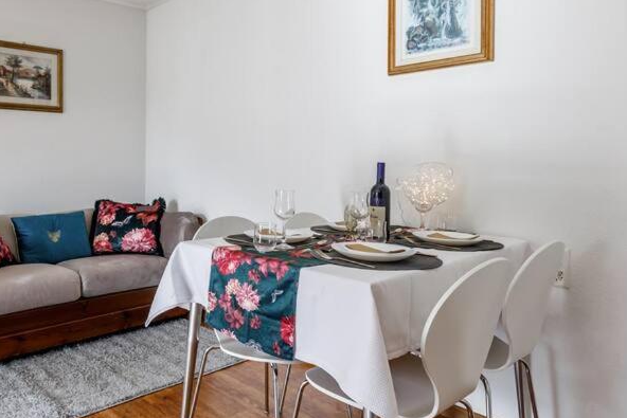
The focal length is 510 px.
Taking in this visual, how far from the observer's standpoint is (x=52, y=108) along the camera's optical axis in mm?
3764

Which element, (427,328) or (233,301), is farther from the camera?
(233,301)

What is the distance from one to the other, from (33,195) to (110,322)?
4.14ft

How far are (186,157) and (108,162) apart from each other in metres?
0.74

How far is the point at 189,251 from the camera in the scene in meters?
1.84

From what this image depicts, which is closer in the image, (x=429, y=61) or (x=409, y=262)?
(x=409, y=262)

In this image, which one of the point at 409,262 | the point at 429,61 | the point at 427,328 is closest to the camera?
the point at 427,328

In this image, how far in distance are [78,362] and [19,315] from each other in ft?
1.44

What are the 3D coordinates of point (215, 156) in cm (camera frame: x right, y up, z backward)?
(-74, 40, -375)

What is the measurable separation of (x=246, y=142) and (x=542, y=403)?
2.25 meters

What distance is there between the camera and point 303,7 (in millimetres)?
3081

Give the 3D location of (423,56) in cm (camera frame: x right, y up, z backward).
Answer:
(52, 74, -254)

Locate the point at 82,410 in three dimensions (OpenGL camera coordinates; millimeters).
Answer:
(-1101, -953, -2358)

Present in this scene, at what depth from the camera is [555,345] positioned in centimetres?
224

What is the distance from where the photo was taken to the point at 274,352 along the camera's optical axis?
155 centimetres

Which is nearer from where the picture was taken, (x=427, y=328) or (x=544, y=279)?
(x=427, y=328)

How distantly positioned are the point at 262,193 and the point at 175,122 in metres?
1.21

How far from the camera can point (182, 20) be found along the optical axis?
157 inches

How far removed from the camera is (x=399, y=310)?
143 centimetres

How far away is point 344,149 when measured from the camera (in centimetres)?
292

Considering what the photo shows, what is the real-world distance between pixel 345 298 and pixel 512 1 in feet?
5.31

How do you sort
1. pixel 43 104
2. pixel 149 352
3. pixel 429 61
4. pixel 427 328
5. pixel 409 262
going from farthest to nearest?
pixel 43 104 > pixel 149 352 > pixel 429 61 > pixel 409 262 > pixel 427 328

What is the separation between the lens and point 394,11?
2636 mm
